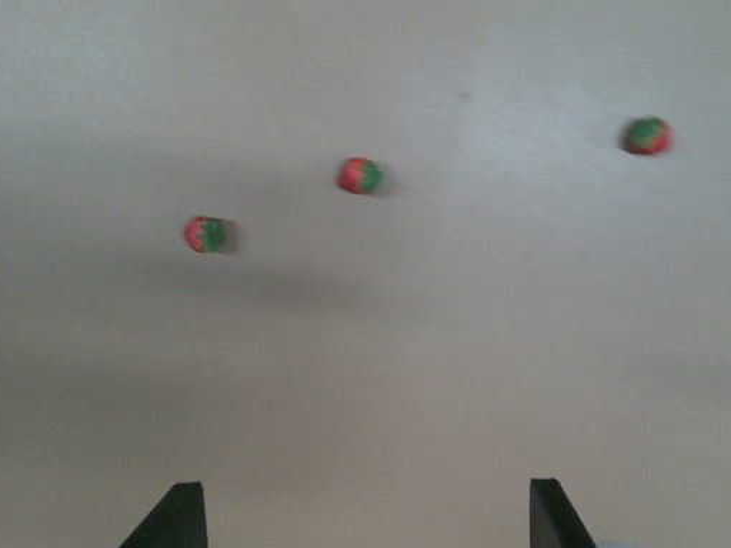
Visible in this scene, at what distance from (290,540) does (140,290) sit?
295mm

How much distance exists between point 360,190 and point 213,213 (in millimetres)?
137

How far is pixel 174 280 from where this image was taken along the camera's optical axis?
0.520m

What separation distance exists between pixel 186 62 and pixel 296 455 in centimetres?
37.4

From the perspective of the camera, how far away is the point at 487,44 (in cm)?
45.1

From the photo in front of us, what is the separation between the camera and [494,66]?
45.4cm

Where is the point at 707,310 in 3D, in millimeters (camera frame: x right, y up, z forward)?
(313, -33, 482)

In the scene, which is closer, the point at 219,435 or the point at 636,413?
the point at 636,413

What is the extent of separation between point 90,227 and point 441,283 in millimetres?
321

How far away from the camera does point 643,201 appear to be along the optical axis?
46.7 cm

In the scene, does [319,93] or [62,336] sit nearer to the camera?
[319,93]

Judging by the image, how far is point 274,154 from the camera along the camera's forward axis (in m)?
0.487

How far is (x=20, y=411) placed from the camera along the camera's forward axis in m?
0.562

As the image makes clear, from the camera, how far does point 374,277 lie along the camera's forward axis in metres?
0.503

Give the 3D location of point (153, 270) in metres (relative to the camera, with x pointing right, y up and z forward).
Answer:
(-0.193, 0.003, 0.520)

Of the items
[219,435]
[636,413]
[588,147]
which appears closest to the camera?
[588,147]

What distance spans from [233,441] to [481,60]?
1.384 ft

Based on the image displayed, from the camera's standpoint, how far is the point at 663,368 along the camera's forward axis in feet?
1.632

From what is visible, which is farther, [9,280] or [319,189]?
[9,280]

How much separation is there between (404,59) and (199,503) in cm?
40.0

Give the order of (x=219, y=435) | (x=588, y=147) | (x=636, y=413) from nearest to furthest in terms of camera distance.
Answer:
(x=588, y=147) < (x=636, y=413) < (x=219, y=435)

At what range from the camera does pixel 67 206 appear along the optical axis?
20.18 inches

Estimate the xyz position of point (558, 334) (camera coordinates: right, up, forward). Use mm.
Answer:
(179, -56, 499)
